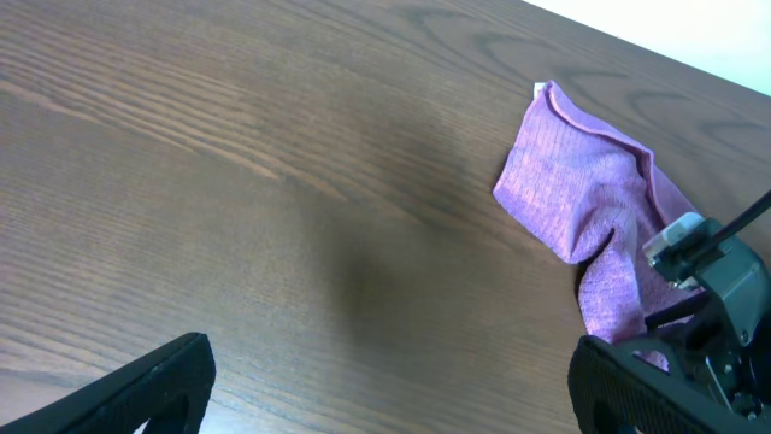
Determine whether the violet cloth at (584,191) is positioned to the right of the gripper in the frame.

Yes.

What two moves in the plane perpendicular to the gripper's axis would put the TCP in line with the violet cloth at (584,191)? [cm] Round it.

right 20, then down 8

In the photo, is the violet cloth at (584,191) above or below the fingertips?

Above.

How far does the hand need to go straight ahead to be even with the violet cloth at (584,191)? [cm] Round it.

30

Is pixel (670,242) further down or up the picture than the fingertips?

Up.

